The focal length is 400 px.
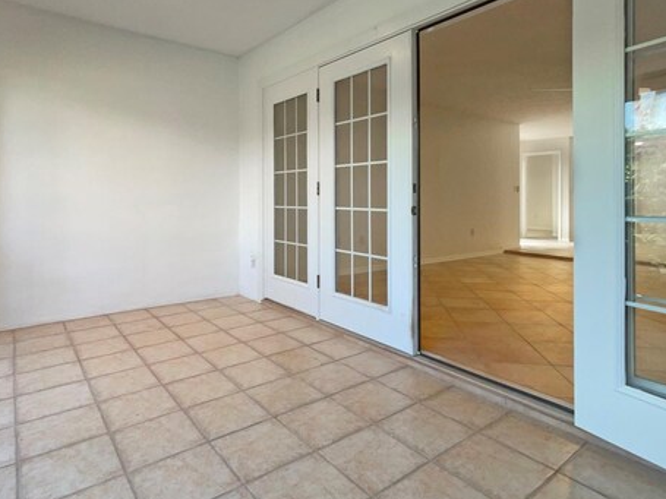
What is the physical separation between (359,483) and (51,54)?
13.0 ft

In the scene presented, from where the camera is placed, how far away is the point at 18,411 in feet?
6.80

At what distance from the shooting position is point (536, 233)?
417 inches

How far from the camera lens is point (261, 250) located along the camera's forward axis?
13.9 ft

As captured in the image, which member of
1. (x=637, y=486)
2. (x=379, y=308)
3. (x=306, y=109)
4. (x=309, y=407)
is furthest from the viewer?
(x=306, y=109)

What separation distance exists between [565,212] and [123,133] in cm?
953

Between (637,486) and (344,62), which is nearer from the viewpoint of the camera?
(637,486)

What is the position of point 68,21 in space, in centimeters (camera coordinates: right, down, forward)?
(-232, -200, 333)

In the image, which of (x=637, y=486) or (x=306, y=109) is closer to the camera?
(x=637, y=486)

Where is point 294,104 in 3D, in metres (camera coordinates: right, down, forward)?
(-0.37, -1.38, 3.73)

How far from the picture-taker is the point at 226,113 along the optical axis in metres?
4.32

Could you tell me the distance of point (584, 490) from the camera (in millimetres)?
1594

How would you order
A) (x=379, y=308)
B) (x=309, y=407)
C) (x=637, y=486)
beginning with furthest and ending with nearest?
(x=379, y=308) > (x=309, y=407) > (x=637, y=486)

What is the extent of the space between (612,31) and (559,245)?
8.17 meters

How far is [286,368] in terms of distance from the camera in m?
2.66

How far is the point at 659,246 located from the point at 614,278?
0.68 feet

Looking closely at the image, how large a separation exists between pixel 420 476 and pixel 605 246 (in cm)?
125

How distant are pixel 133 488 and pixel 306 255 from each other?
240cm

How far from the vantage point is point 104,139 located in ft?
11.8

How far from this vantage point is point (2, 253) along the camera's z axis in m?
3.21

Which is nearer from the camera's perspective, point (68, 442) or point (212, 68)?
point (68, 442)

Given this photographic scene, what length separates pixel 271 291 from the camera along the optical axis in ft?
13.7

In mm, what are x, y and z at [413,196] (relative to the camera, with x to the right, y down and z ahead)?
(534, -364, 2712)
